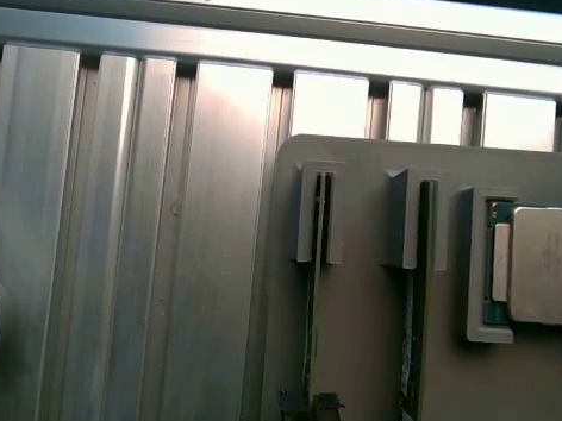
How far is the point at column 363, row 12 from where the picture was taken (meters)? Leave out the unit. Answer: 0.197
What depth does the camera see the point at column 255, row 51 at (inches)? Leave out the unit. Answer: 7.7
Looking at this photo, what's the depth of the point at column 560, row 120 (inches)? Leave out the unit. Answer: 7.8
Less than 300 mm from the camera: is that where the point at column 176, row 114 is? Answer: yes
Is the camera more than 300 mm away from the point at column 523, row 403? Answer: no
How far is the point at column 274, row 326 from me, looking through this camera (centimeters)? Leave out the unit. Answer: 18.2
